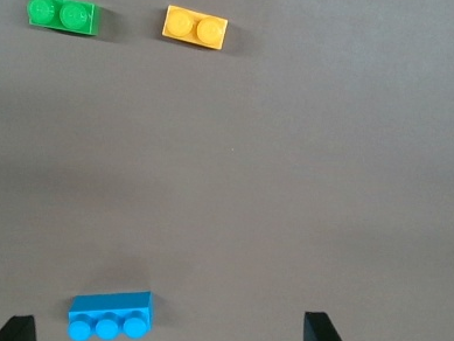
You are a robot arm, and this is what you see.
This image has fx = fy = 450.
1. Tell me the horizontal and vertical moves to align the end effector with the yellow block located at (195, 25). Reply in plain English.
Approximately 4 millimeters to the right and 163 millimeters up.
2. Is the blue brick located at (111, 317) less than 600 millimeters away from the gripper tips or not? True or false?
True.
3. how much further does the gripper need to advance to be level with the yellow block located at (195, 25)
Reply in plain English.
308 millimeters.
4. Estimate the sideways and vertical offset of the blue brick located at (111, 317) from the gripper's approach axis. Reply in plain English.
To center the blue brick located at (111, 317) on the tool axis, the gripper moves 94 millimeters to the left and 161 millimeters down.
